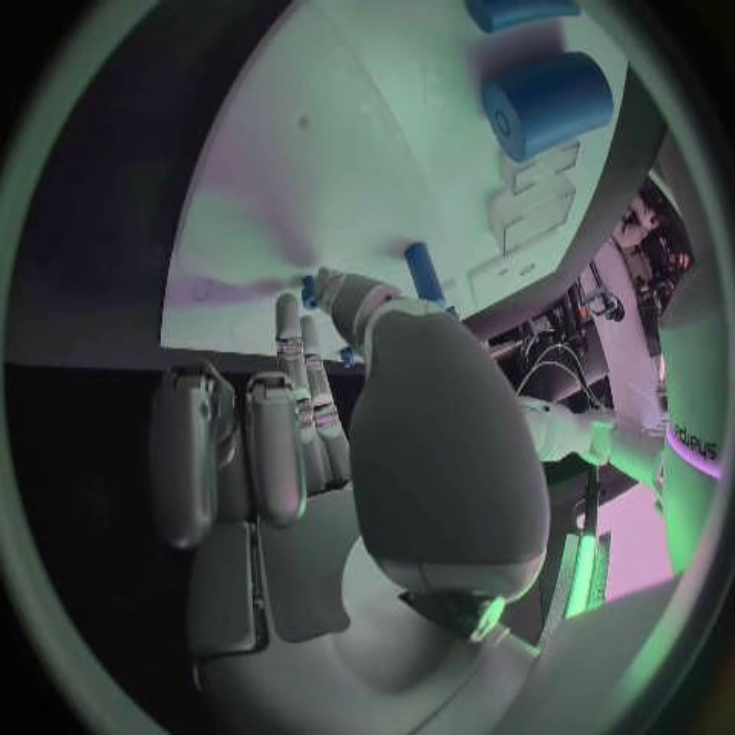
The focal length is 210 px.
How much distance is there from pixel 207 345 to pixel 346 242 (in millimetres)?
159

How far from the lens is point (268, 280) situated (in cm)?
13.2

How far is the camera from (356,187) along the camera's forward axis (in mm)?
92

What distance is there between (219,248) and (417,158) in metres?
0.11

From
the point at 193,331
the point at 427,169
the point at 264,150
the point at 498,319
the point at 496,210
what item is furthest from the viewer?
the point at 498,319

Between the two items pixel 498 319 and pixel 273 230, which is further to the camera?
pixel 498 319

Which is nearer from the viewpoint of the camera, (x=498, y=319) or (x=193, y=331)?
(x=193, y=331)

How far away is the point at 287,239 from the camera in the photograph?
0.11 meters

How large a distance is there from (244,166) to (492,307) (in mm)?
401

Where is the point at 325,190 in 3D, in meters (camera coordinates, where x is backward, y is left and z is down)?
(-0.089, 0.019, -0.071)

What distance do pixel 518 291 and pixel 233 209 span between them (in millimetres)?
411

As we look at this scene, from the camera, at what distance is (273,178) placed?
74mm

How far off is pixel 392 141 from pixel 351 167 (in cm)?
2.2

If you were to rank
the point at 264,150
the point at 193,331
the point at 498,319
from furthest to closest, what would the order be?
the point at 498,319
the point at 193,331
the point at 264,150

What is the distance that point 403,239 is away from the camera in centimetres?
13.6

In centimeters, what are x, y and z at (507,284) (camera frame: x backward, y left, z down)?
(-24.5, -20.7, -9.4)

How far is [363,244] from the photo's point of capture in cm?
13.1

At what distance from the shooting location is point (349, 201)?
0.10 metres

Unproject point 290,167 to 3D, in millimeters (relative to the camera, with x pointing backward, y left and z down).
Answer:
(-72, 32, -71)

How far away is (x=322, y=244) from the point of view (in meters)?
0.12

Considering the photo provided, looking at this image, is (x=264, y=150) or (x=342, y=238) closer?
(x=264, y=150)

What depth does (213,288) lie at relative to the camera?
0.381 feet

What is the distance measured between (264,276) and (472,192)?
147mm
